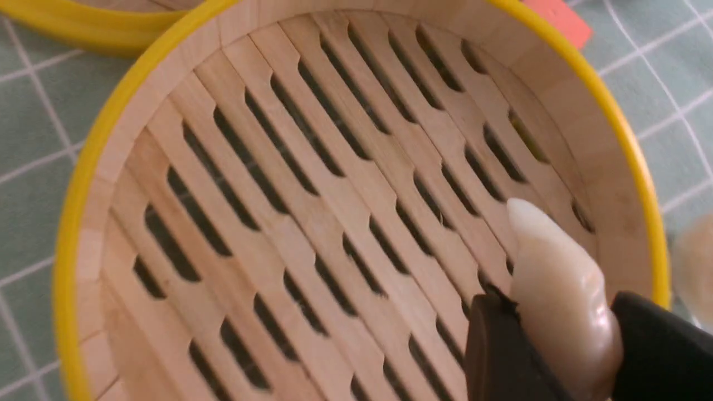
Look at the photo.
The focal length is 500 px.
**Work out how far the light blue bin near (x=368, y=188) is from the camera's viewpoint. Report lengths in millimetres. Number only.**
No light blue bin in this image.

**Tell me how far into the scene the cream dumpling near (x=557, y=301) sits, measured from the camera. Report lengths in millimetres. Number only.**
103

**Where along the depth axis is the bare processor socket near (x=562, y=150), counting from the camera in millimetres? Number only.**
Not visible.

